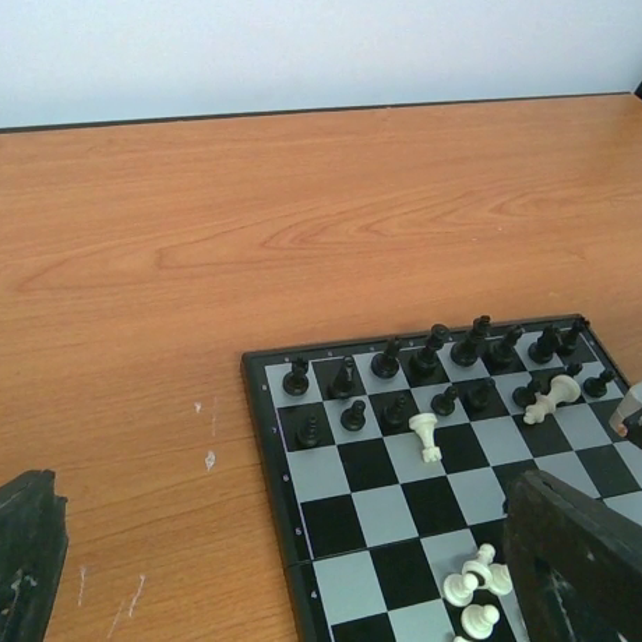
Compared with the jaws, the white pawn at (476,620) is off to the right.
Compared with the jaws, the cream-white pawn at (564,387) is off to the right.
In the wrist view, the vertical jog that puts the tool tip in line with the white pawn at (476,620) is 19.3 centimeters down.
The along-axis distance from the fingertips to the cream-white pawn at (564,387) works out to 24.7 centimeters.
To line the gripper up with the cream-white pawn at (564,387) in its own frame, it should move 19.2 centimeters right and 13.4 centimeters down.
